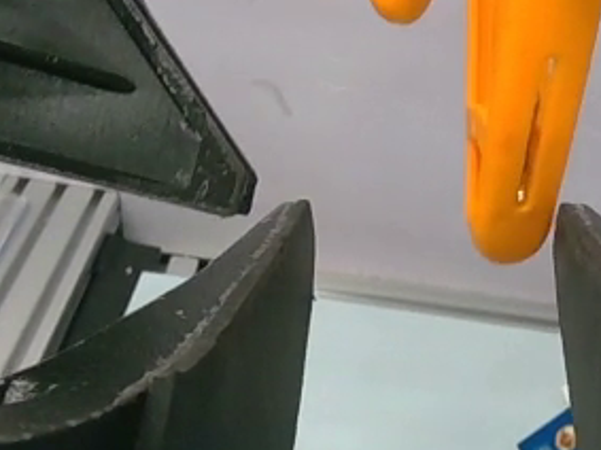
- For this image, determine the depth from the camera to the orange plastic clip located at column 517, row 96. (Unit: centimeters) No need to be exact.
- 13 cm.
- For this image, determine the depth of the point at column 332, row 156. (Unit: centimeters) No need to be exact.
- 57 cm.
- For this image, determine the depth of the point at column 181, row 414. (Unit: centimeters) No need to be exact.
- 9 cm.
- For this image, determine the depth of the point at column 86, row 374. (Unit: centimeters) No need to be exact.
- 9 cm.
